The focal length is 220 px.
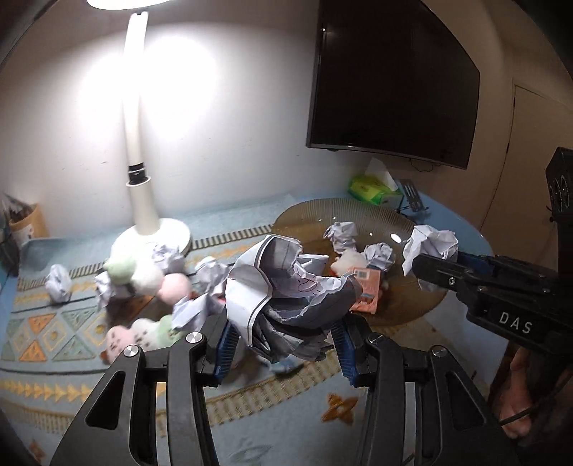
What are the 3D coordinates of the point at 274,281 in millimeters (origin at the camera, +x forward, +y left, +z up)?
(95, 4, -18)

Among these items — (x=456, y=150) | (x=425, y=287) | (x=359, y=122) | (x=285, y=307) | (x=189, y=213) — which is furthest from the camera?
(x=456, y=150)

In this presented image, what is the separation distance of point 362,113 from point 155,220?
0.450m

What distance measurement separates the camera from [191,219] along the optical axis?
427 mm

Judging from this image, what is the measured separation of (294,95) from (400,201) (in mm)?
393

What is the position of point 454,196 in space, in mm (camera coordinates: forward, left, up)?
(1029, -1037, 264)

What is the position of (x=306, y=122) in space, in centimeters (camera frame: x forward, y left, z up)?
(45.1, -5.1, 26.8)

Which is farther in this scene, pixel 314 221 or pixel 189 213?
pixel 189 213

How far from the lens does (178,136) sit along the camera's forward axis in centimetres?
34.9

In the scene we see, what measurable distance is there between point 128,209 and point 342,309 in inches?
17.73

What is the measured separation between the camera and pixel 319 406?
0.168 metres

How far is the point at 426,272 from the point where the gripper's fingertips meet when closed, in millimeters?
116

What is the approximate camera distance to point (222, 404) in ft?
0.529

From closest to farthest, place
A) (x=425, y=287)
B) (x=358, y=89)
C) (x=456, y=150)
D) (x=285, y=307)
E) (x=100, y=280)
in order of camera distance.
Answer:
(x=285, y=307), (x=425, y=287), (x=100, y=280), (x=358, y=89), (x=456, y=150)

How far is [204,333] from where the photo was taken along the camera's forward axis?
83mm

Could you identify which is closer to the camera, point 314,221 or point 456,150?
point 314,221

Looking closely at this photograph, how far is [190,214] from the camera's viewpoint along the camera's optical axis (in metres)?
0.439

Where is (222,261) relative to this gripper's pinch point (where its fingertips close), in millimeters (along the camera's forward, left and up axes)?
(204, 97, 0)

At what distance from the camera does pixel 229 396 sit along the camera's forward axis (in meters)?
0.170

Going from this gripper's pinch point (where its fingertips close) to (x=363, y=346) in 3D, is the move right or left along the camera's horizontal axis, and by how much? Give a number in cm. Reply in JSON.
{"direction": "right", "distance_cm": 3.1}

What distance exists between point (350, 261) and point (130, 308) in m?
0.315

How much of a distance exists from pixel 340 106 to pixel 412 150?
295 mm

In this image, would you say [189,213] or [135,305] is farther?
[189,213]

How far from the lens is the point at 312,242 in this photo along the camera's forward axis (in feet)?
1.238

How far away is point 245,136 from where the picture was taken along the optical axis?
413 mm

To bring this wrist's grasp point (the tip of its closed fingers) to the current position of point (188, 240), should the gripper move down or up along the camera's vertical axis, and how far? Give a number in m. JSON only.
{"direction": "up", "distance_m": 0.033}

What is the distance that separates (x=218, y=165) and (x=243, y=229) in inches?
5.68
